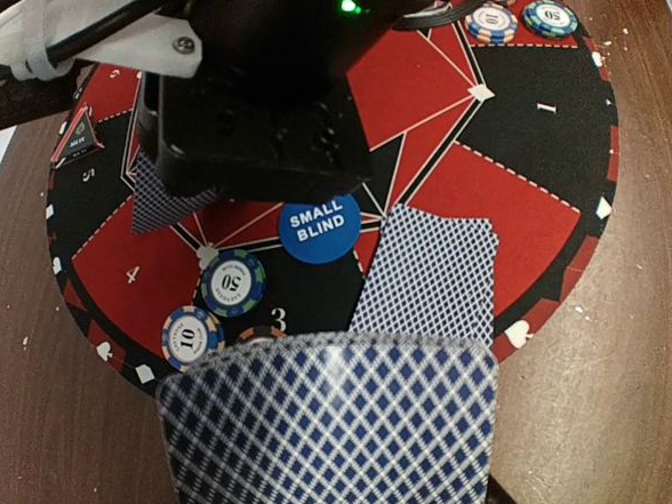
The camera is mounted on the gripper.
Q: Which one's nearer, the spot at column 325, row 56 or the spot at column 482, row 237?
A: The spot at column 325, row 56.
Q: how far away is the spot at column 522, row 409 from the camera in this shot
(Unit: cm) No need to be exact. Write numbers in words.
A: Eighteen centimetres.
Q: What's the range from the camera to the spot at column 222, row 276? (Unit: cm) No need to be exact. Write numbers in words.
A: Twenty-two centimetres.
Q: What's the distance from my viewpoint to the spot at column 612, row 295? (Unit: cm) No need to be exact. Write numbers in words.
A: Eighteen centimetres.
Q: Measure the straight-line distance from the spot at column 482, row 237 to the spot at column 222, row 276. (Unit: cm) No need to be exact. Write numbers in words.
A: Fifteen centimetres.
